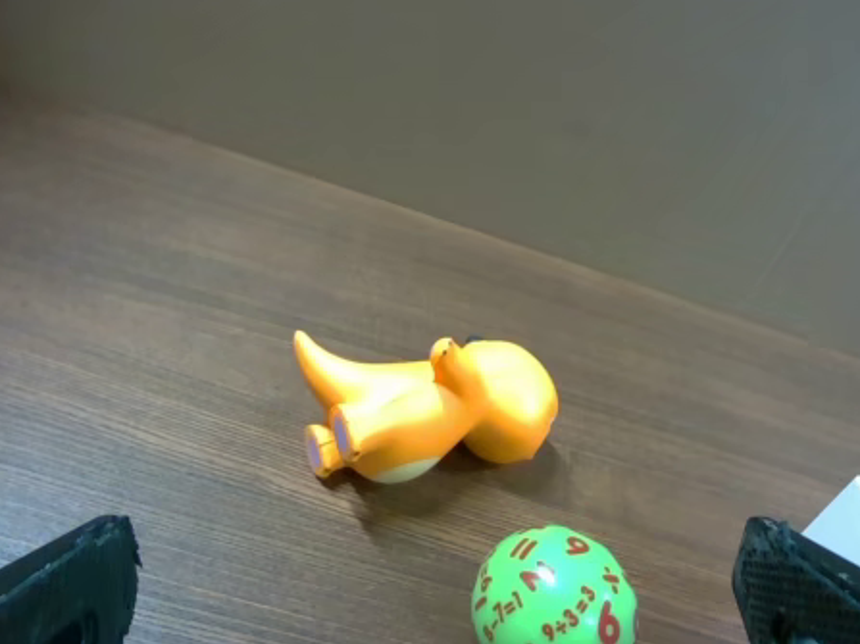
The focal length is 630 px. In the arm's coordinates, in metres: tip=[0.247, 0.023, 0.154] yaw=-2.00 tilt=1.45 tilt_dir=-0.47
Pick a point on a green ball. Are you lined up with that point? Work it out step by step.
Green ball: at (551, 591)
Where the gripper would land, going straight down: below the picture
Offset right in the picture: about 0.074 m
Offset up in the picture: about 0.076 m
Picture right, in the arm's axes = (cos(yaw), sin(yaw)) = (cos(-2.00), sin(-2.00)) = (-0.416, -0.909)
Picture up, in the arm's axes = (-sin(yaw), cos(yaw)) = (0.909, -0.416)
Move = offset right * picture right + offset up * picture up = 0.074 * (-0.416, -0.909) + 0.076 * (0.909, -0.416) = (0.038, -0.099) m
Target = tip + move = (0.247, 0.023) + (0.038, -0.099) = (0.285, -0.076) m
Length of the move = sqrt(0.038^2 + (-0.099)^2) = 0.106 m
Lined up (within 0.02 m)? 0.106 >= 0.02, so no
